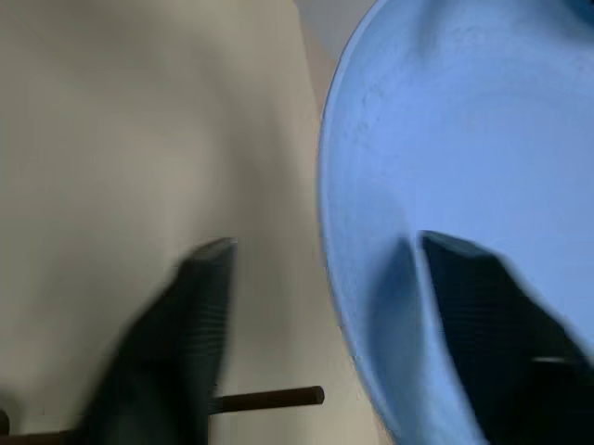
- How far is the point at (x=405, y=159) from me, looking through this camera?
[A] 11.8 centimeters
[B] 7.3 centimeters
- [A]
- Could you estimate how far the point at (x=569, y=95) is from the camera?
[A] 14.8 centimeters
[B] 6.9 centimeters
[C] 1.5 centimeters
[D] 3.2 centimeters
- [A]
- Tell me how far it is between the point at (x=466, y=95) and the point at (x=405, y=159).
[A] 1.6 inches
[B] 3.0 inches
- [A]
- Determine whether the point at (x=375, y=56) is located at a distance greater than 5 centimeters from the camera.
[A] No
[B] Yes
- [B]
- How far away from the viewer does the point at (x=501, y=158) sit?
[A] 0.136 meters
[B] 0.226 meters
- [A]
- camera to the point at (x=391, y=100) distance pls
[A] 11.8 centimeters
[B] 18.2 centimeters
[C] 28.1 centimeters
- [A]
